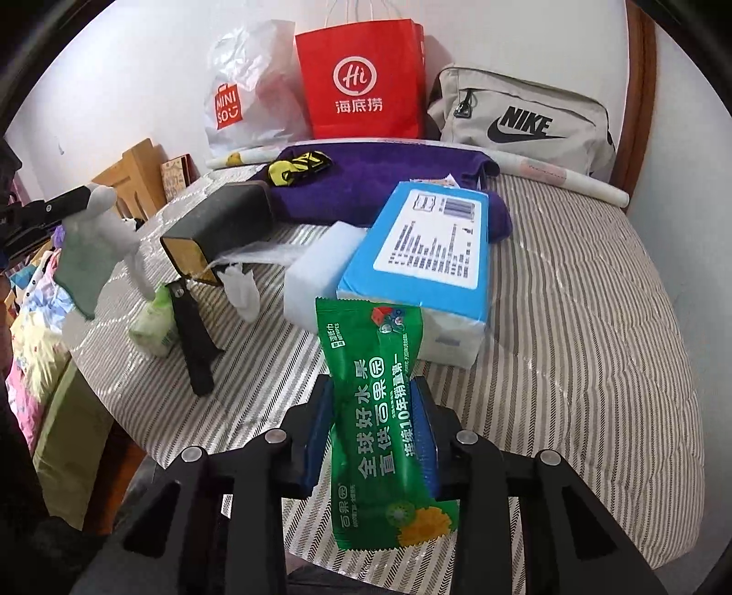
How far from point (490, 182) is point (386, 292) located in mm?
341

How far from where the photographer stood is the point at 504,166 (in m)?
0.38

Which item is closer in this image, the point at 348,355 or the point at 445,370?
the point at 348,355

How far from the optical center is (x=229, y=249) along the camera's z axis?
25.9 centimetres

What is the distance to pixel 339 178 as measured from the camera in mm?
396

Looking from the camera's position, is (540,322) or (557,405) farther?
(540,322)

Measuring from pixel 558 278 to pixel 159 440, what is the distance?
39.3cm

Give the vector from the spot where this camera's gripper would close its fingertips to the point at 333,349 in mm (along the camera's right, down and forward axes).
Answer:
(-19, -19, -2)

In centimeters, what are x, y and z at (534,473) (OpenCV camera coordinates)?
(4.7, 4.7, 6.1)

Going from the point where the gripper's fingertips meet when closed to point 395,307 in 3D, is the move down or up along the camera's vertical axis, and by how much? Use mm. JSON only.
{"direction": "up", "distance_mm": 38}

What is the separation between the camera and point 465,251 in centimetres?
17.5

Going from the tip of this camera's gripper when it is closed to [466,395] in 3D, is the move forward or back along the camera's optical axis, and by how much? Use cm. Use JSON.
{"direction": "forward", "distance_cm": 4.5}

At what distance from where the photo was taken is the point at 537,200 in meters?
0.34

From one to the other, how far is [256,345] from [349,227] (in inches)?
4.75

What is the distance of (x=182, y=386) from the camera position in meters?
0.19

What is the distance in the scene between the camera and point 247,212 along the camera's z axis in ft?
0.89

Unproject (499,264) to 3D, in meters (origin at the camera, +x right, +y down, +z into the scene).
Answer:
(0.125, -0.046, 0.254)

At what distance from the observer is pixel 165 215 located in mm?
425

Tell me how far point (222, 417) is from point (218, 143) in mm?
627

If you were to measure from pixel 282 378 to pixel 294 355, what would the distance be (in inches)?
0.79

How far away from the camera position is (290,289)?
180 mm

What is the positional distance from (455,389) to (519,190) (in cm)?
34.8

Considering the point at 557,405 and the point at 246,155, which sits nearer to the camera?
the point at 557,405

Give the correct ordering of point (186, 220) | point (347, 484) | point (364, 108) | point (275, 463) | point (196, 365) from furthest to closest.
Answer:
1. point (364, 108)
2. point (186, 220)
3. point (196, 365)
4. point (347, 484)
5. point (275, 463)

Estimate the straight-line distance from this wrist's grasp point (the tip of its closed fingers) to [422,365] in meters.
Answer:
0.07

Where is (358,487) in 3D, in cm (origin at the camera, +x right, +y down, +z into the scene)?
(-0.5, 6.9, 9.5)

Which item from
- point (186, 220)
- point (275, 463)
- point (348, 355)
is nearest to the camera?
point (275, 463)
